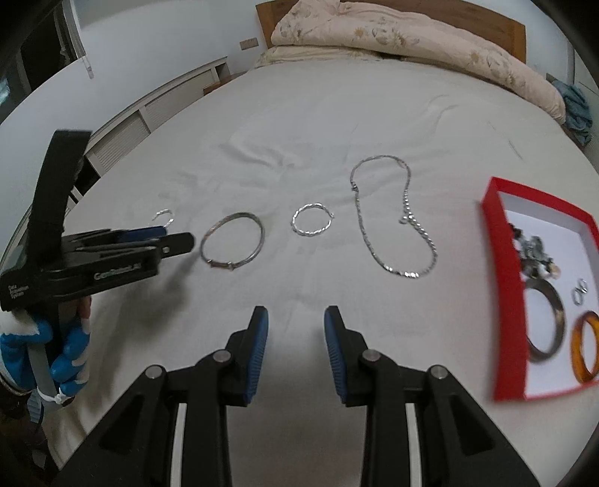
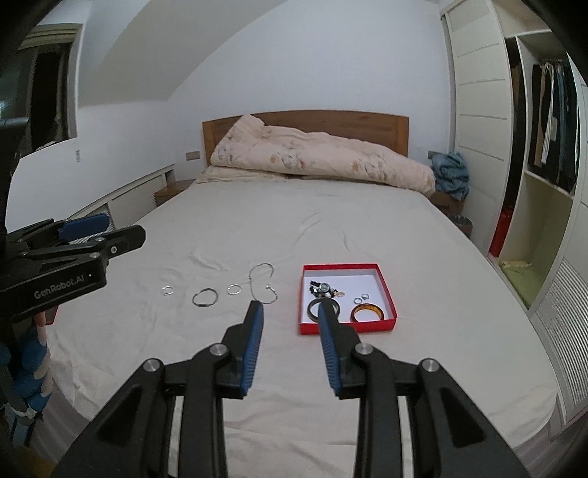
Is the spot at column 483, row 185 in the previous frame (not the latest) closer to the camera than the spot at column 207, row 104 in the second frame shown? yes
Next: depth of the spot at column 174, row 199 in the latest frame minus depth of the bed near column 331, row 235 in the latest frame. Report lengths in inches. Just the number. 22.6
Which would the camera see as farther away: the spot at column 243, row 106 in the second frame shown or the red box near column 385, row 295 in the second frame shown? spot at column 243, row 106 in the second frame shown
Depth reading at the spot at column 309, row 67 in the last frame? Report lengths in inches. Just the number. 57.3
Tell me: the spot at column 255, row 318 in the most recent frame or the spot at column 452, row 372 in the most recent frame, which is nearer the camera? spot at column 255, row 318 in the most recent frame
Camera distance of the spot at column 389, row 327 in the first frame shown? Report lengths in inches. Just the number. 5.8
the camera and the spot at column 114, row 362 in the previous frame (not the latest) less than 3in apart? no
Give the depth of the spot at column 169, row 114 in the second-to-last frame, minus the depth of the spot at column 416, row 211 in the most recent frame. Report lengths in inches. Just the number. 7.5
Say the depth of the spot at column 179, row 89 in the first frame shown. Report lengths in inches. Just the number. 46.8
